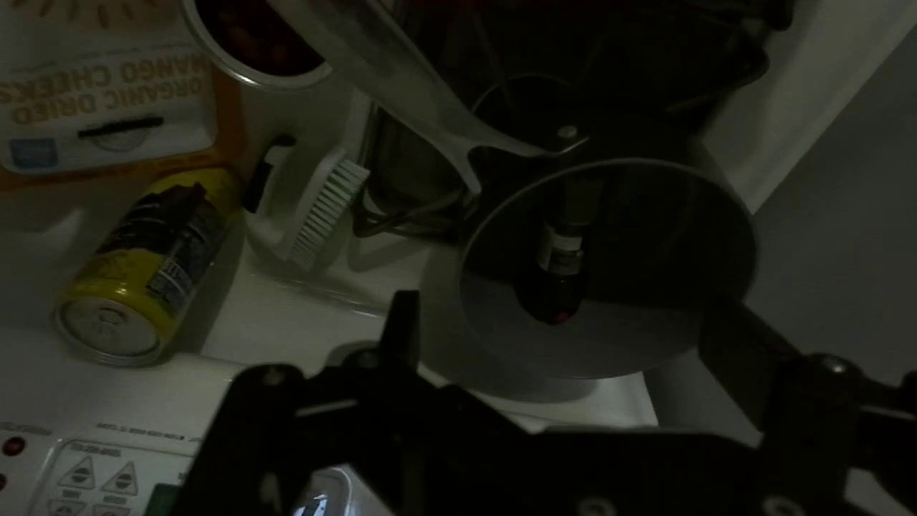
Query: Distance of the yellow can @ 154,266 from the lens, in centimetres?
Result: 28.5 cm
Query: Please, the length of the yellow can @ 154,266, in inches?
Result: 5.3 in
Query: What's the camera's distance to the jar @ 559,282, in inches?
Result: 14.4 in
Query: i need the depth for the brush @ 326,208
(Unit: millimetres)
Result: 355 mm
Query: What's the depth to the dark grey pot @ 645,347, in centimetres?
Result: 37.1 cm
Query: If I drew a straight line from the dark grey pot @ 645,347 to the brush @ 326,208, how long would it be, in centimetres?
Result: 24.1 cm
